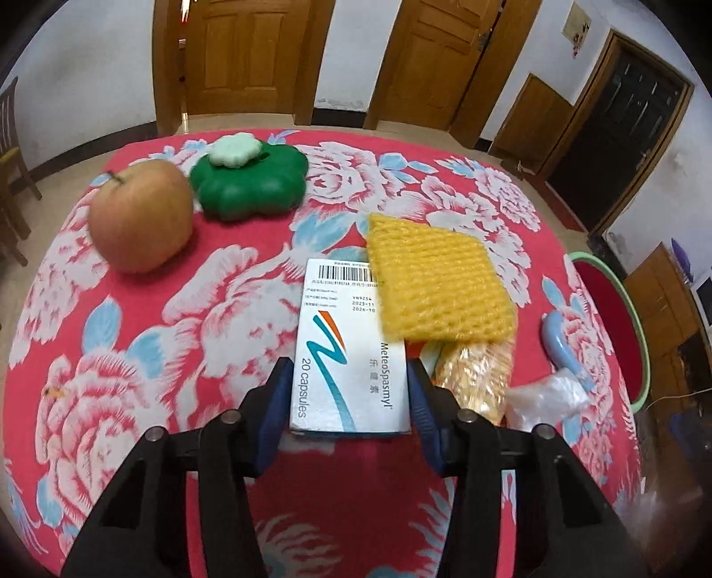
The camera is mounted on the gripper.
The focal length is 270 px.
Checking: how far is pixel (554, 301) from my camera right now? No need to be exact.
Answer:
The camera sees pixel (554, 301) at a depth of 21 centimeters.
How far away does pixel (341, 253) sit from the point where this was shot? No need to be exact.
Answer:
The estimated depth of pixel (341, 253) from the camera is 18 centimeters.
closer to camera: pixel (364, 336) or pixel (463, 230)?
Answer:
Between pixel (463, 230) and pixel (364, 336), the nearer to the camera turns out to be pixel (364, 336).
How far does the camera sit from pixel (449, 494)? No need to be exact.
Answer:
Pixel (449, 494) has a depth from the camera of 10 centimeters.
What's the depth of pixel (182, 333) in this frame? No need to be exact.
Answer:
From the look of it, pixel (182, 333) is 12 centimeters from the camera.
